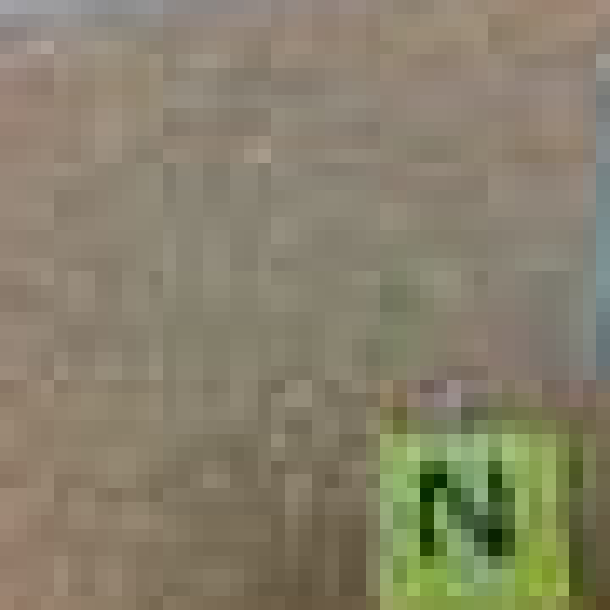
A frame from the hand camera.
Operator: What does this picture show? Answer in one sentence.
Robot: It shows a speckled brown surface with a green square marked with a dark letter N near the bottom, and parts of grey-blue things at the edges.
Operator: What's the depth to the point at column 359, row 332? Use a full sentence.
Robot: The z-distance from the camera to the point at column 359, row 332 is 12.8 inches.
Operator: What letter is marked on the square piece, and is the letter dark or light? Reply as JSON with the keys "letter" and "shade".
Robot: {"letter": "N", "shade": "dark"}
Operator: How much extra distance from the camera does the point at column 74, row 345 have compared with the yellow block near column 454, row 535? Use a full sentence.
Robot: Compared with the yellow block near column 454, row 535, the point at column 74, row 345 is farther from the lens by 2.9 inches.
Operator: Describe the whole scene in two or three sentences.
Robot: The blurry photo looks at a brown, speckled surface that fills most of the view. A bright green square with a dark letter N is at the bottom, right of centre. Parts of something grey-blue show at the right edge, and a pale strip shows at the top left corner.
